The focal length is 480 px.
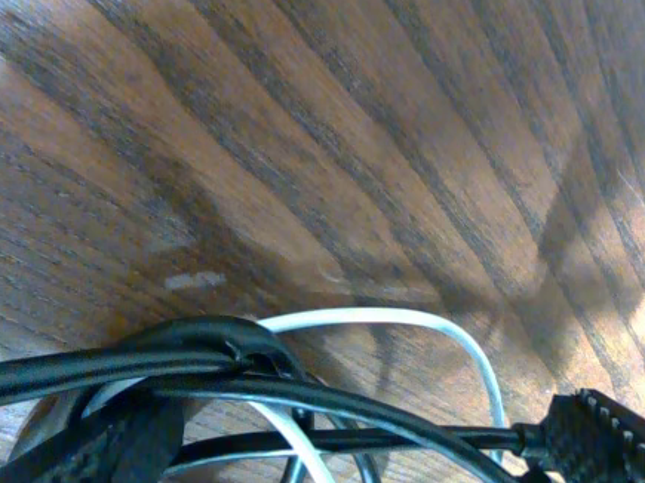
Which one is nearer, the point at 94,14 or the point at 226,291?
the point at 94,14

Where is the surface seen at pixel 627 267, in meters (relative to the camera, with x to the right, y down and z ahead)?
(0.083, 0.007, 0.123)

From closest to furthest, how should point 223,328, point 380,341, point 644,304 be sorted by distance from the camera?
point 223,328
point 380,341
point 644,304

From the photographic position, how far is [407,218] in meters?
0.094

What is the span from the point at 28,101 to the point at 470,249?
82 mm

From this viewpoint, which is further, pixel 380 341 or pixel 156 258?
pixel 380 341

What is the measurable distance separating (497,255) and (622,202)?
35 millimetres

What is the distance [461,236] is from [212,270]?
2.00 inches

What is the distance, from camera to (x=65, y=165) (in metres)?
0.072

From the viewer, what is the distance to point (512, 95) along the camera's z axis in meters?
0.086

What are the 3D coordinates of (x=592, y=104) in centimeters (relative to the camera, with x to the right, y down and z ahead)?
(5.4, -2.8, 9.2)

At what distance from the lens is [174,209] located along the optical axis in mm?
80

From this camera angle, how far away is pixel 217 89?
2.85 inches

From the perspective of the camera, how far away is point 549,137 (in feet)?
0.307

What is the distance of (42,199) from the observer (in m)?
0.074

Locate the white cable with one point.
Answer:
[463, 338]

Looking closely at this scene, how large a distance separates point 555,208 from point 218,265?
7.3 cm

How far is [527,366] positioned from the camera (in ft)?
0.433
